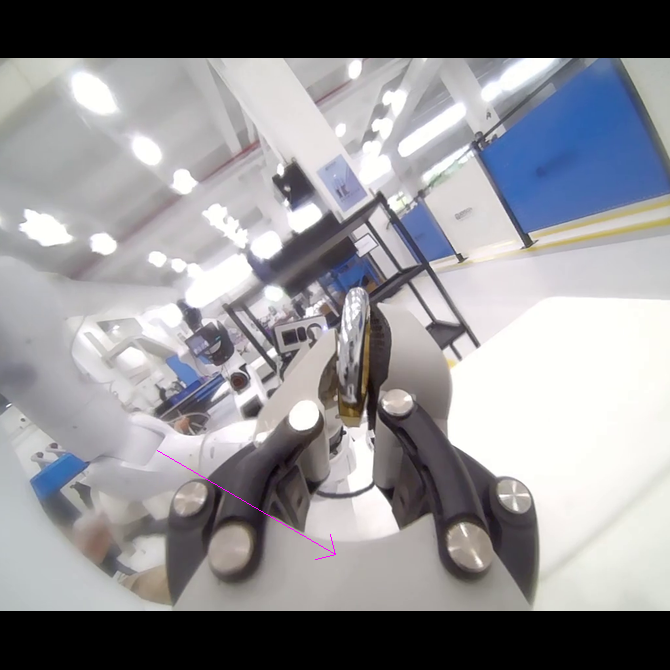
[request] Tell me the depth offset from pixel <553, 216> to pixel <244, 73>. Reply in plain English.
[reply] From the viewpoint, pixel <244, 73> is farther than pixel <553, 216> by approximately 0.46 m.
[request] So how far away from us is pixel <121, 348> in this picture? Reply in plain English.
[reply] Pixel <121, 348> sits 4.94 m from the camera.
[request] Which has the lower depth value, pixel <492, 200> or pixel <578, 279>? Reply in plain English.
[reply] For pixel <492, 200> versus pixel <578, 279>, closer to the camera is pixel <578, 279>.
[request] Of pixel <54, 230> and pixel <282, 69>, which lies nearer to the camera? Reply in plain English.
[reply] Of pixel <54, 230> and pixel <282, 69>, nearest the camera position is pixel <282, 69>.
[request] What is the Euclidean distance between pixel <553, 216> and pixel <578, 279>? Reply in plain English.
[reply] Measured in 3D, the distance from pixel <553, 216> to pixel <578, 279> is 1.04 m.
